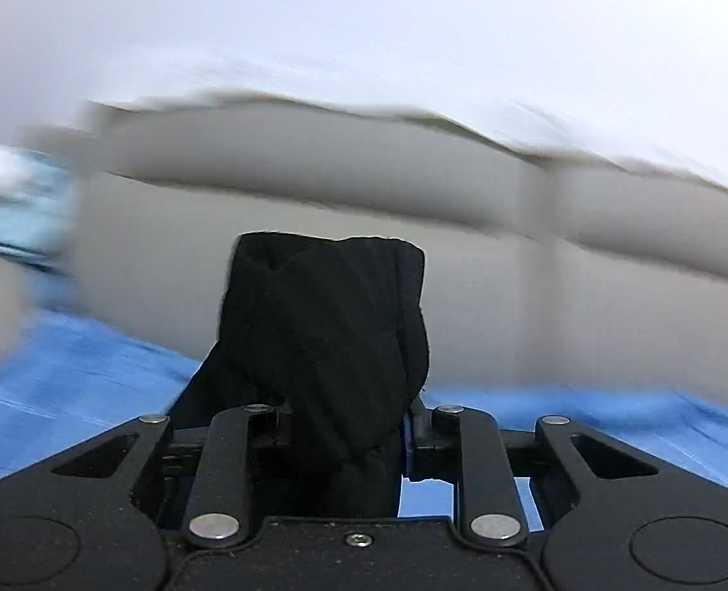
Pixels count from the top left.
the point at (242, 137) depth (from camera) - 589 mm
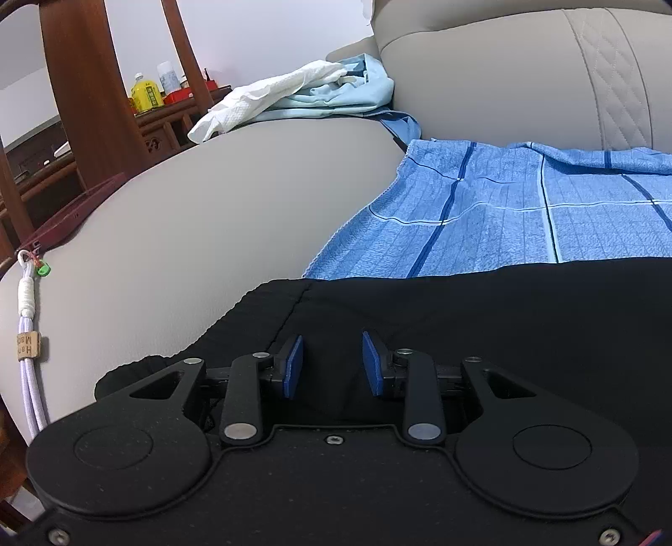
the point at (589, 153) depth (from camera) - 259 mm
